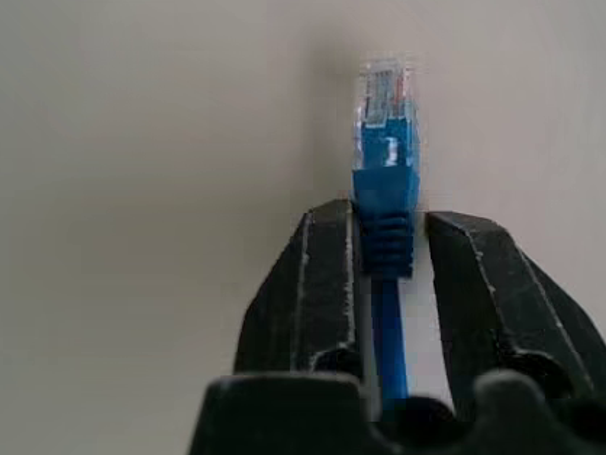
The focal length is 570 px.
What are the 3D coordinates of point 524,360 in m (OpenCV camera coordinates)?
(0.024, 0.015, 0.063)

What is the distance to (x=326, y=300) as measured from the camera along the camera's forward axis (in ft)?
0.237

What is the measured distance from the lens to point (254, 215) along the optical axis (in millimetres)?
99

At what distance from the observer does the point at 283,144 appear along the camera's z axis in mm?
105

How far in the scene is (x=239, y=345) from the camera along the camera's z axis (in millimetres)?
70

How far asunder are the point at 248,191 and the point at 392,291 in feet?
0.109

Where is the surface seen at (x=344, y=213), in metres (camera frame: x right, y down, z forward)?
(0.007, -0.002, 0.100)

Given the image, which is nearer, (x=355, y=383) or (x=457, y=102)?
(x=355, y=383)

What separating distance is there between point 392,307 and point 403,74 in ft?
0.147

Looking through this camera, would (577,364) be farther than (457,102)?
No

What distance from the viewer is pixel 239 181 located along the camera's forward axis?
4.05 inches

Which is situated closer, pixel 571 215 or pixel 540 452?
pixel 540 452

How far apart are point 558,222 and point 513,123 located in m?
0.021

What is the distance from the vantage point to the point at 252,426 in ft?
0.187

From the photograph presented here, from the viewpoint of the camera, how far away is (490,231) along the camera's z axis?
0.093 meters

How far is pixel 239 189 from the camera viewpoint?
0.102 m

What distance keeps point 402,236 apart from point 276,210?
0.024 m
